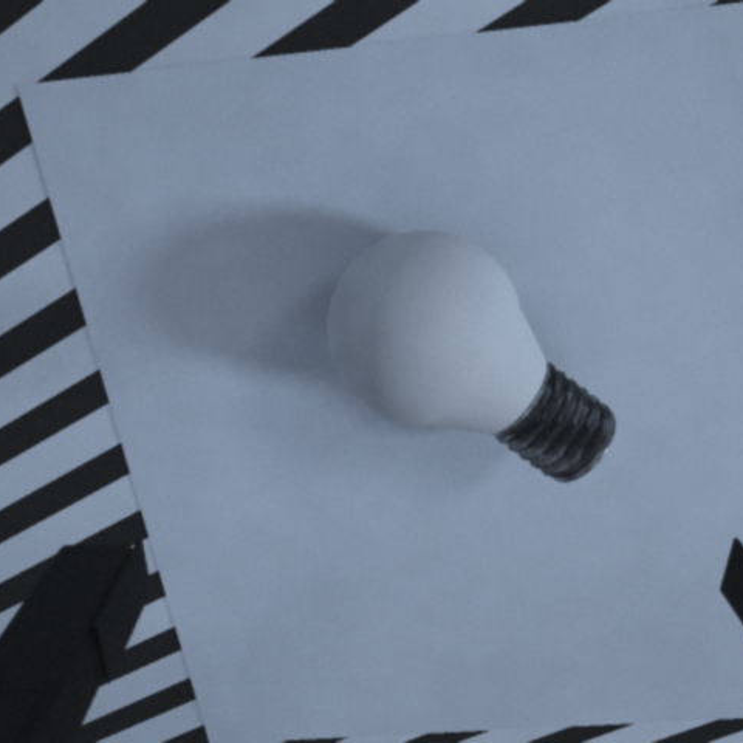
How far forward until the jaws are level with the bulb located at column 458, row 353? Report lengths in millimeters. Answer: Around 46 mm to go.
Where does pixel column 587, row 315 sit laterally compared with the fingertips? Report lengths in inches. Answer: 2.0 in right or so.
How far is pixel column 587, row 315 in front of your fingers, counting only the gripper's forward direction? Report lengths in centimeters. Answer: About 9.4 cm.
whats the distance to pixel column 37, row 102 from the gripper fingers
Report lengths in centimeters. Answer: 15.7 cm, roughly.
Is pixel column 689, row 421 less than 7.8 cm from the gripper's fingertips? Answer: no
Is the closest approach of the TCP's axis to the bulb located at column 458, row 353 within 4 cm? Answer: yes
